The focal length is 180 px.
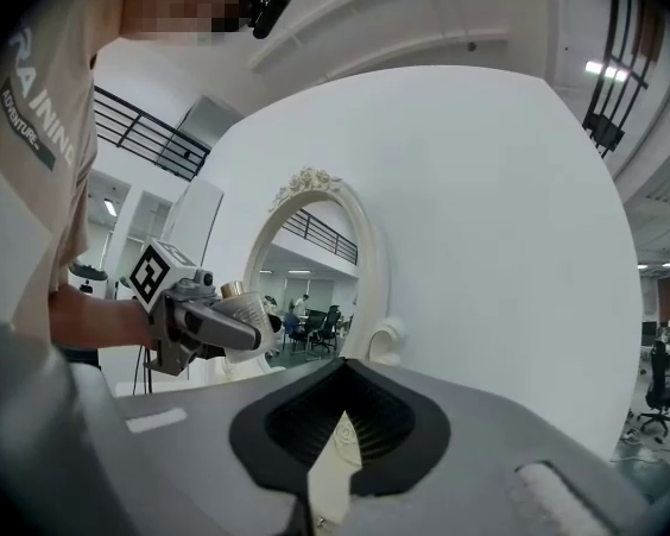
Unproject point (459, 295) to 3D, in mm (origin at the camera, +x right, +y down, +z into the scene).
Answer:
(223, 49, 280)

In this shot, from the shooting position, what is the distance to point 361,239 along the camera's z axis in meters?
0.368

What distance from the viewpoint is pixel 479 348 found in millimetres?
240

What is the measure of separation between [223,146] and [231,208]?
1.572m

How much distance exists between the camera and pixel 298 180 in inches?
20.86

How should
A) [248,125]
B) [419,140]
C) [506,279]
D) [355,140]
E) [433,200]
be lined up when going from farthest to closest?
[248,125], [355,140], [419,140], [433,200], [506,279]

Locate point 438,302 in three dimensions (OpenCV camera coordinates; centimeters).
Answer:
(19.1, 6.3, 29.7)

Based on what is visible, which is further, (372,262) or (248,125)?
(248,125)

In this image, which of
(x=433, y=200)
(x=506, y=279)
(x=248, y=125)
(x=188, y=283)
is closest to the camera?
(x=188, y=283)

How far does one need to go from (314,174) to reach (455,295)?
478 millimetres

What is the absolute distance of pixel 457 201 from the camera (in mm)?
314

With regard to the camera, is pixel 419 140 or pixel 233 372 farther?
pixel 233 372

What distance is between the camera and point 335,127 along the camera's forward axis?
0.592 meters

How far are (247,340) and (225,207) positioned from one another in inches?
45.55

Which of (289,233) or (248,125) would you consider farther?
(248,125)

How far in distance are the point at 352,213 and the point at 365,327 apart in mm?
249

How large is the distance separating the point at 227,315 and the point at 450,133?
600 millimetres

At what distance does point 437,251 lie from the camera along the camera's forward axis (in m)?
0.317

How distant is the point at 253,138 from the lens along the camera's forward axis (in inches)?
44.47

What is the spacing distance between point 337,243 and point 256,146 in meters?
1.065

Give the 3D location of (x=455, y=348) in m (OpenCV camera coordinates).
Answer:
(0.212, 0.143, 0.262)

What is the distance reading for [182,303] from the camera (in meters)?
0.170

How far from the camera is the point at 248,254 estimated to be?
0.621 m
